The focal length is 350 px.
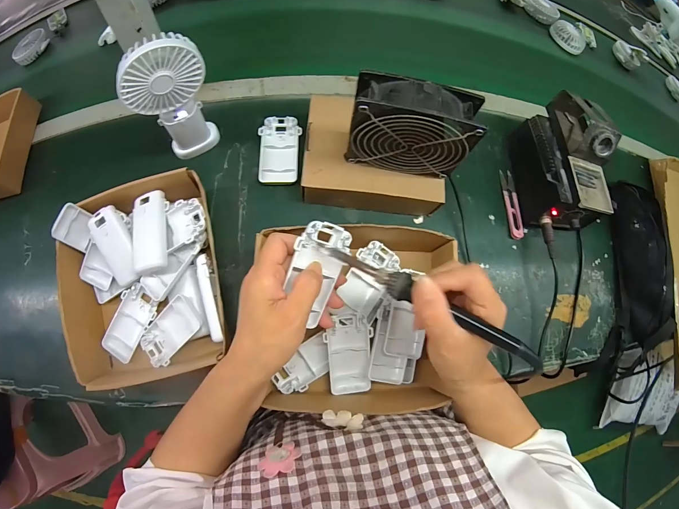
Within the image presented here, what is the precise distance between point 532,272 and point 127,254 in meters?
0.526

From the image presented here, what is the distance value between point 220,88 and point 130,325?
34.8 cm

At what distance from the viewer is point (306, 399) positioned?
363mm

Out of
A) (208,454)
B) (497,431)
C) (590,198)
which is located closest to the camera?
(208,454)

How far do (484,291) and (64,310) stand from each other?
1.419 feet

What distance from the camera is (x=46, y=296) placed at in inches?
14.42

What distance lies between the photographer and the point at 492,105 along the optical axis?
1.585ft

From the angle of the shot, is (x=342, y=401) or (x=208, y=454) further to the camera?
(x=342, y=401)

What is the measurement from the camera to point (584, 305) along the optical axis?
45.2 cm

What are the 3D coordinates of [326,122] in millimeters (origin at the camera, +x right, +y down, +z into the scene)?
(-15, -157, 394)

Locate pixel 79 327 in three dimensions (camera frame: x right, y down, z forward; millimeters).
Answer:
(-306, 76, 322)

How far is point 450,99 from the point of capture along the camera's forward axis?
0.954ft

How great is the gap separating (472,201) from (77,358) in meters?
0.537

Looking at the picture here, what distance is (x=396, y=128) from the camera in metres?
0.310

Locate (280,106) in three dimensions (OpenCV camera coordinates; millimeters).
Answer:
(-78, -203, 440)

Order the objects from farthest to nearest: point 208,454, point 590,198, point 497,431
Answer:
point 590,198, point 497,431, point 208,454

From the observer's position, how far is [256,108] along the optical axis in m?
0.438

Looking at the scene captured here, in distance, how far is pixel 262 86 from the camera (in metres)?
0.455

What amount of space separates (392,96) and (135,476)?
18.43 inches

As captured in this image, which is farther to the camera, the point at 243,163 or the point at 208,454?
the point at 243,163

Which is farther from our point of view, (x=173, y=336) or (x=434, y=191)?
(x=434, y=191)

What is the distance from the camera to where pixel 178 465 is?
0.278 m

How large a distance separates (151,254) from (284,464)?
9.94 inches
